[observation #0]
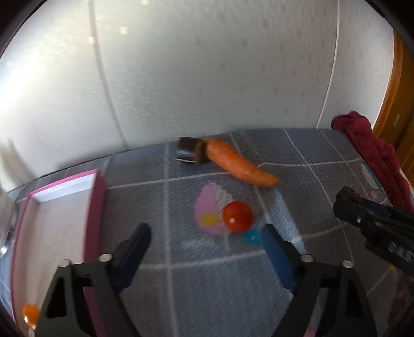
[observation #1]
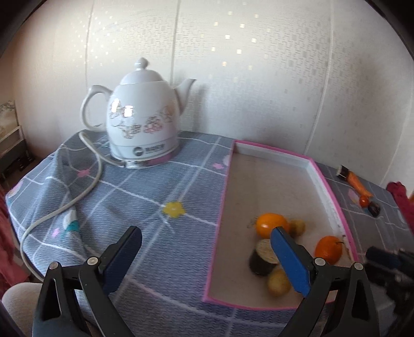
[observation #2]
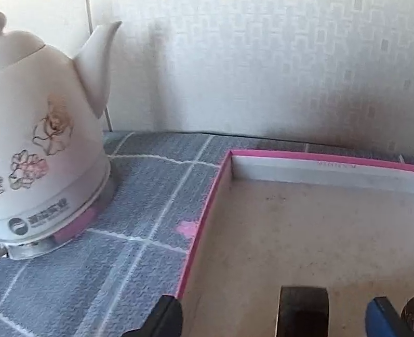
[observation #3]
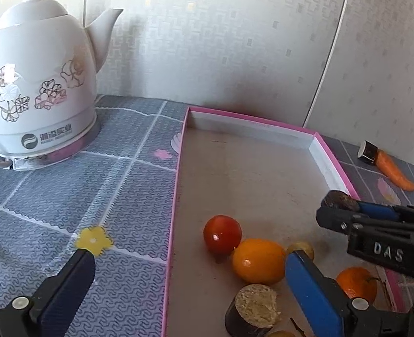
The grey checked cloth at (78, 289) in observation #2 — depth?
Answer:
around 20.7 cm
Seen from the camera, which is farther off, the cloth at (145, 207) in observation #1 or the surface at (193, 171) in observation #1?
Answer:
the surface at (193, 171) in observation #1
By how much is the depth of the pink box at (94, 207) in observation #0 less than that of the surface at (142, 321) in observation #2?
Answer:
3.6 cm
